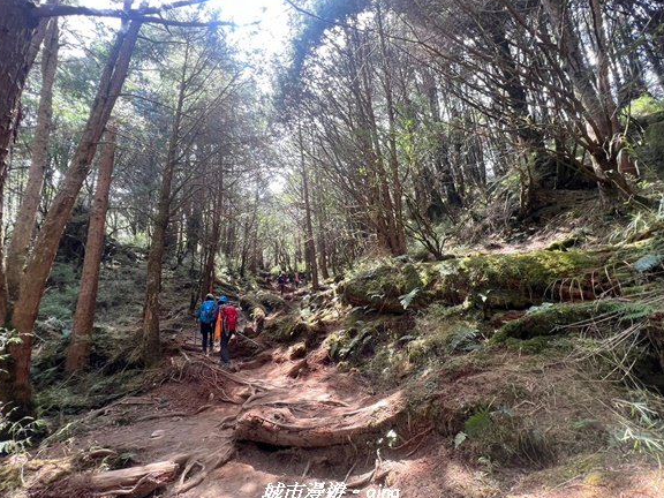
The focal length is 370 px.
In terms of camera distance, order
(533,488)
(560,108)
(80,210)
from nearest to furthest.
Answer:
(533,488), (560,108), (80,210)

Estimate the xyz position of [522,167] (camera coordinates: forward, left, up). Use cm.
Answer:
(939, -490, 209)

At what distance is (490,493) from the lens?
2754mm

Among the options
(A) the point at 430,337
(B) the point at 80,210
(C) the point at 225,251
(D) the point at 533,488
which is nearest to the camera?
(D) the point at 533,488

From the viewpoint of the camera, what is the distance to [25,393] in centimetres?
592

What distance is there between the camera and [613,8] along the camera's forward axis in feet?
21.9

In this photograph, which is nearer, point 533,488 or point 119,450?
point 533,488

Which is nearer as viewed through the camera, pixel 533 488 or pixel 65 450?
pixel 533 488

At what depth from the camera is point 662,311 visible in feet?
10.4

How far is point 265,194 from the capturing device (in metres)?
23.0

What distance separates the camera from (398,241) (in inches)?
391

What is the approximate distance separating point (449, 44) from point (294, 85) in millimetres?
6379

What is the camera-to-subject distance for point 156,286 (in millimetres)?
9392

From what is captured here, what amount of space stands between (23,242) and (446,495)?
991 centimetres

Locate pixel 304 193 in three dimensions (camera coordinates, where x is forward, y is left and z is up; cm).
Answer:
(1934, 143, 297)

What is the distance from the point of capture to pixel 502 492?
2.72 m

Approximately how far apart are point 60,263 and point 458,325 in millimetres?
18044

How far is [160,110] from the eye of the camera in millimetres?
11564

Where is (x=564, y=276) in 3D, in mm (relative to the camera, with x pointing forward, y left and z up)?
(4961, -3143, -365)

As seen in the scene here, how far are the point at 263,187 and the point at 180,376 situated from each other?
38.1 ft

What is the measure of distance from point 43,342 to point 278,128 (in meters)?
11.3

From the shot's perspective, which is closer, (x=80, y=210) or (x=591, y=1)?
(x=591, y=1)

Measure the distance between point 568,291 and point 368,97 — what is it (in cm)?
741
